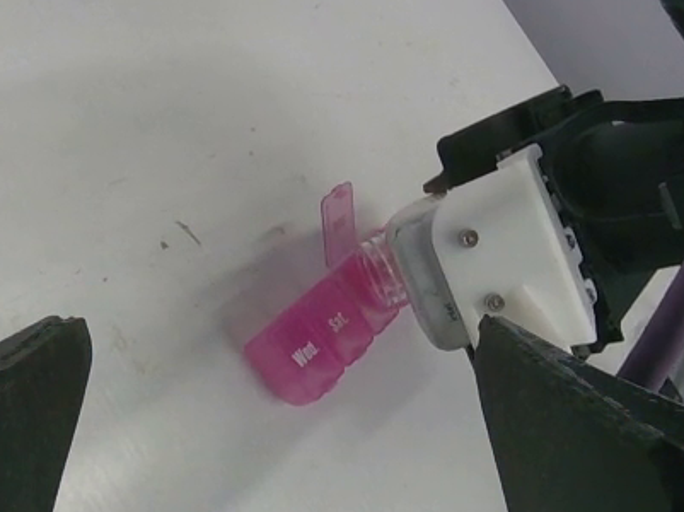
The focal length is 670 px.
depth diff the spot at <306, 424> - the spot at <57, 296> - 5.3 centimetres
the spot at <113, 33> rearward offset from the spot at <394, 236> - 13.3 centimetres
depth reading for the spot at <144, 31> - 35.0 centimetres
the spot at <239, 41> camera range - 39.7 centimetres
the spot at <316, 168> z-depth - 39.2 centimetres
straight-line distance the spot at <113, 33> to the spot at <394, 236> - 21.8 centimetres
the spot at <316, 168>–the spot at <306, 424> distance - 15.2 centimetres
